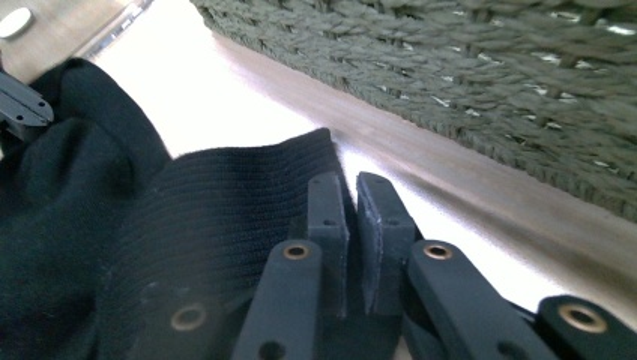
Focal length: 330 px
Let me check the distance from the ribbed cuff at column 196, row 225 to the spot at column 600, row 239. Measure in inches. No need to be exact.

My estimate is 5 in.

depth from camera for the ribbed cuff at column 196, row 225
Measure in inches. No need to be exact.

Roughly 4 in from the viewpoint.

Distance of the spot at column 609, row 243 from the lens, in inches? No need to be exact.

4 in.

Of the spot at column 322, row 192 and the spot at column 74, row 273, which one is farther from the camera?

That's the spot at column 74, row 273.

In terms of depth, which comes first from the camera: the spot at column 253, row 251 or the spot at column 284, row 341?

The spot at column 284, row 341, I think.

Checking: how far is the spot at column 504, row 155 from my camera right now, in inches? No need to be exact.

Approximately 4 in.

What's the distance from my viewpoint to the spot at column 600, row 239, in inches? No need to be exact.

Somewhere near 4 in.

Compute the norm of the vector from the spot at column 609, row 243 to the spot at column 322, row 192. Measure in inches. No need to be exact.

~3 in

